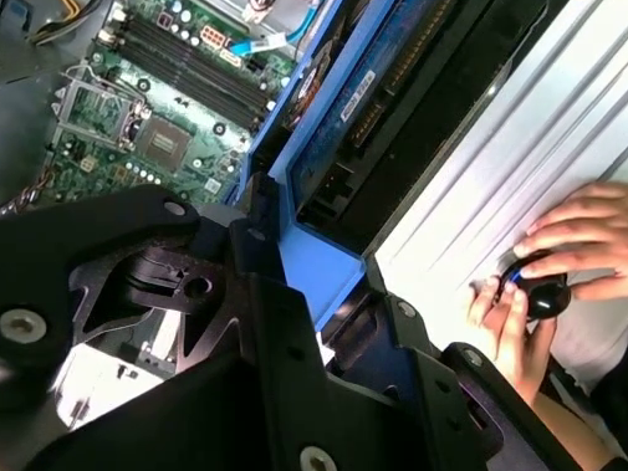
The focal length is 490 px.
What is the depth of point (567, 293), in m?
0.469
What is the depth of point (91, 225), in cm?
9.1
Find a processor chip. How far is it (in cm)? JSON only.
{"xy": [163, 143], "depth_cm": 45.3}
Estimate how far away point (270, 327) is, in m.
0.086
